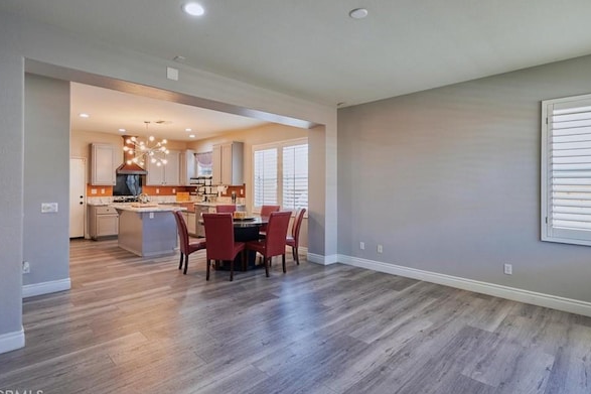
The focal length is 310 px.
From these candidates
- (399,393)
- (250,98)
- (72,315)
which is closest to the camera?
(399,393)

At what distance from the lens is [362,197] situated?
17.8 feet

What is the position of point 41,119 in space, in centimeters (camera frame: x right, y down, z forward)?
(-326, -100, 399)

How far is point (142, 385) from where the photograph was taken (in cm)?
221

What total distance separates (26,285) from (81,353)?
204 cm

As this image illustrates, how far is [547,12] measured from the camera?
2.57 meters

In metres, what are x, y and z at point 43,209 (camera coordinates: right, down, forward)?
(-3.25, 0.15, 4.03)

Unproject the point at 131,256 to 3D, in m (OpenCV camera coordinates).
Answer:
(-3.22, 1.16, 6.16)

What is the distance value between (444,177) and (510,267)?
140 centimetres

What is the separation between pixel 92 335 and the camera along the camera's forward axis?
9.65 ft

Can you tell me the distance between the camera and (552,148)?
360 cm

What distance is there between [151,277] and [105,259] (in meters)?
1.79

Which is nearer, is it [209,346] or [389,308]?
[209,346]

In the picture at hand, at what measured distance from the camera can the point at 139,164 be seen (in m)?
8.98

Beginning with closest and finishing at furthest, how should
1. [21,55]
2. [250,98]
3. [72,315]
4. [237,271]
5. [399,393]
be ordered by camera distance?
[399,393]
[21,55]
[72,315]
[250,98]
[237,271]

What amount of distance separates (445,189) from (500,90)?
1438 millimetres

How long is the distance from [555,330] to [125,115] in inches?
294

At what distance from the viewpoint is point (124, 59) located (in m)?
3.18

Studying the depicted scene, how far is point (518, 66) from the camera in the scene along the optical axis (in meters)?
3.69

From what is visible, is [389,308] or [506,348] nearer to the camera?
[506,348]

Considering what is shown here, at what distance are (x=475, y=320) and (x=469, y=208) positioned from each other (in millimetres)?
1556

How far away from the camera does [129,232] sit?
6607mm

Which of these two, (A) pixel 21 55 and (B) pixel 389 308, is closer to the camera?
(A) pixel 21 55
